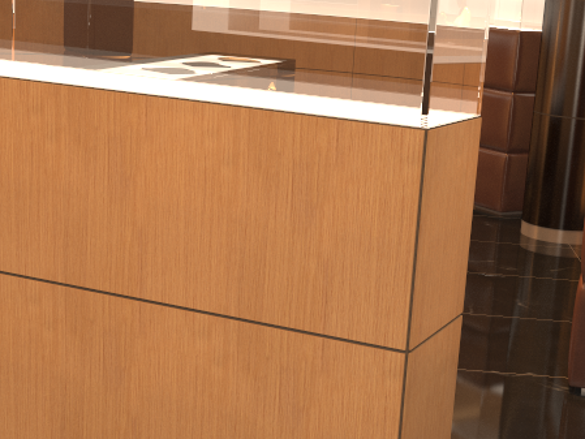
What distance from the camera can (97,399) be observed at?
10.00 ft

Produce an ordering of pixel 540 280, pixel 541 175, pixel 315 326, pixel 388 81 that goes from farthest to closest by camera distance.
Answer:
1. pixel 541 175
2. pixel 540 280
3. pixel 315 326
4. pixel 388 81

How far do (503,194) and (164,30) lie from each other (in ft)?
22.4

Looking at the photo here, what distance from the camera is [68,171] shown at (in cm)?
297

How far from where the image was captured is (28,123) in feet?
9.86

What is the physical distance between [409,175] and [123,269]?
816 millimetres

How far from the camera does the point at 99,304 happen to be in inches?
118

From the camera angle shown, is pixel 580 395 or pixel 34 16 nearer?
pixel 34 16

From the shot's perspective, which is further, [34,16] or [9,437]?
[9,437]

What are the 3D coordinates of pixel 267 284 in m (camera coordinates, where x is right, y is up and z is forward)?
(-0.06, -0.16, 2.77)

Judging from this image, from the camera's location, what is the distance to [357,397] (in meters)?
2.71

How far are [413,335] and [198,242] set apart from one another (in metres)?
0.58

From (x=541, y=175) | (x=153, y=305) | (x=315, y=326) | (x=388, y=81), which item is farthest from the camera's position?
(x=541, y=175)

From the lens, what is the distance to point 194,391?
2.91 meters

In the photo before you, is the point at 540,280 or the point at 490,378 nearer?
the point at 490,378

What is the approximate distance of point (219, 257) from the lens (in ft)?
9.24

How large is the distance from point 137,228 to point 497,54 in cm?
681

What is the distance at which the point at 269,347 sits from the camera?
279 centimetres

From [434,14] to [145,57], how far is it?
0.74 metres

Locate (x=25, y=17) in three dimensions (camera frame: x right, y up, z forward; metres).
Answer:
(-0.67, 0.50, 2.96)

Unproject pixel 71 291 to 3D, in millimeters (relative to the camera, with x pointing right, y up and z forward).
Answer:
(-570, -186, 3029)

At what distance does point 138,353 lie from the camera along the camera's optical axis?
2.97 meters

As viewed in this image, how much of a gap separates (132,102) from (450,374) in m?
1.06
